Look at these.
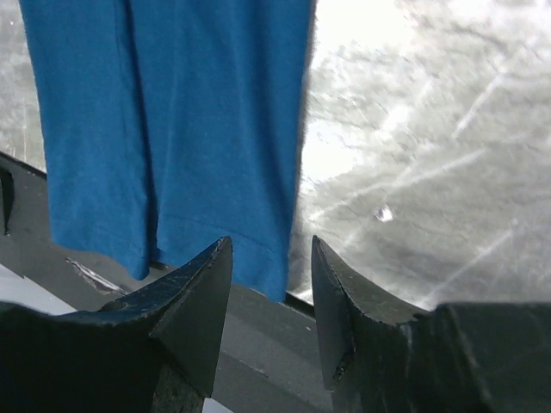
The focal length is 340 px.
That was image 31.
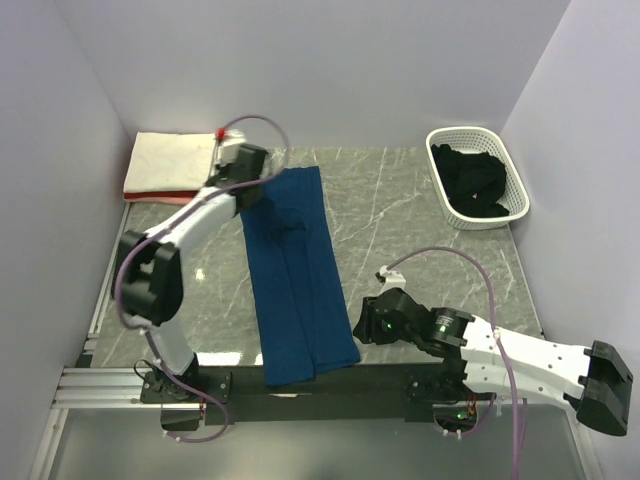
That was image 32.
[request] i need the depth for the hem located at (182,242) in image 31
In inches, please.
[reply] 9.2 in
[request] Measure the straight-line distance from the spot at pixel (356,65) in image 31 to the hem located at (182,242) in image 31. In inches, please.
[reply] 6.2 in
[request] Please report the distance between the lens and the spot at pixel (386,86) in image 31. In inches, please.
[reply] 6.4 in
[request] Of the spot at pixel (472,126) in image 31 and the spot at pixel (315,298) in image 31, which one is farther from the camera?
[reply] the spot at pixel (472,126) in image 31
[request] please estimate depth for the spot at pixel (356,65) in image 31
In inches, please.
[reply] 6.6 in
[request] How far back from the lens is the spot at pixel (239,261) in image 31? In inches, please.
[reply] 8.6 in
